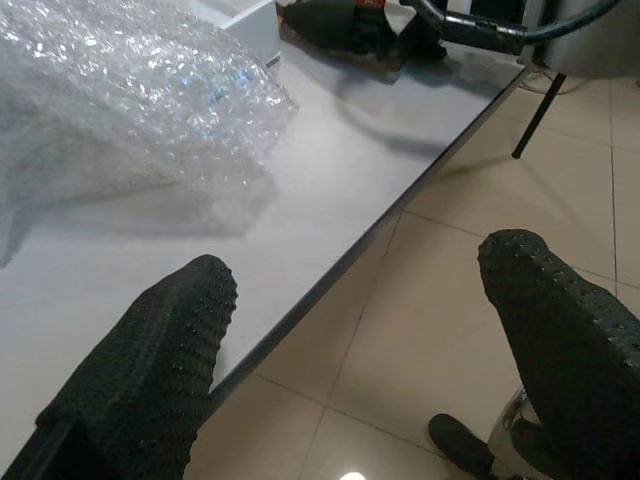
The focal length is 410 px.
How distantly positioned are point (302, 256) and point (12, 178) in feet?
0.352

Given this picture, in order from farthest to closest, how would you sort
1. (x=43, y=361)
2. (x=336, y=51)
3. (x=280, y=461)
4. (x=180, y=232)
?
(x=280, y=461) → (x=336, y=51) → (x=180, y=232) → (x=43, y=361)

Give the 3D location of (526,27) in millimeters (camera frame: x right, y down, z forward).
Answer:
(100, -108, 201)

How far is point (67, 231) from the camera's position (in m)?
0.162

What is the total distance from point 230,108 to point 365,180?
2.88 inches

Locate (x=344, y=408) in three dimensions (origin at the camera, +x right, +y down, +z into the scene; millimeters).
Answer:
(38, 331, 815)

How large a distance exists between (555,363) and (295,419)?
0.809 meters

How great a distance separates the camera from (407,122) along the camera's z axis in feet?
0.712

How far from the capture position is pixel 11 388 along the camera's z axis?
129 millimetres

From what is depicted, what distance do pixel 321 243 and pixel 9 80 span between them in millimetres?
114

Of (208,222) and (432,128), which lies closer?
(208,222)

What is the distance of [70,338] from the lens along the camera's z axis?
0.139 meters

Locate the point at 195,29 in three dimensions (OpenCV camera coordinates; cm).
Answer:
(-4.7, -7.7, 14.4)

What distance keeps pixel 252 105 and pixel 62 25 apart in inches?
2.37

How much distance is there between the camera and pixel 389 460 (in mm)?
774

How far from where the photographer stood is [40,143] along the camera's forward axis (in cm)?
13.3

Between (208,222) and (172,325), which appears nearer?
(172,325)

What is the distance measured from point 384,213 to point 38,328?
0.458ft

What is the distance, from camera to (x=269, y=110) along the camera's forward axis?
15.2 centimetres

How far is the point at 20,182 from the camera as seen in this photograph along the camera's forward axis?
0.471 feet

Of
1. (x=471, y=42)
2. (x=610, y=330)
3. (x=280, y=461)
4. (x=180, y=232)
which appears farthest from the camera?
(x=280, y=461)

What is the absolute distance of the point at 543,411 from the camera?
74mm

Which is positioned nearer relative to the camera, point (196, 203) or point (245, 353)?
point (245, 353)
